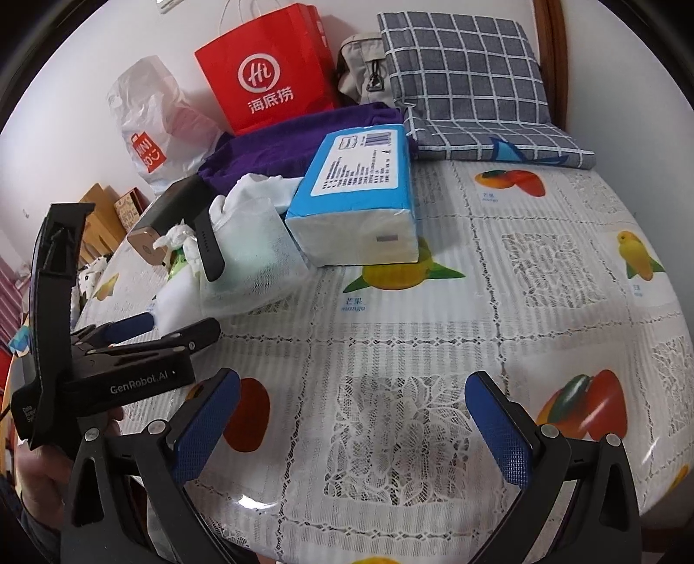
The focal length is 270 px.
Question: The foam block near [178, 304] — depth? Use millimetres.
Answer: around 191 mm

Question: I want to know how far the checked cushion near [469, 83] is from the foam block near [178, 304]. Use millimetres.
Answer: around 485 mm

Question: Work out how much farther point [315, 366] lies from the camera than point [361, 519] does. Use millimetres.
Answer: around 63 mm

Question: Work out how far the checked cushion near [469, 83] is from the camera's viewpoint. Use millimetres.
Answer: around 291 mm

Question: Less than 100 mm from the camera: is that where point [430, 254] is?
Answer: no

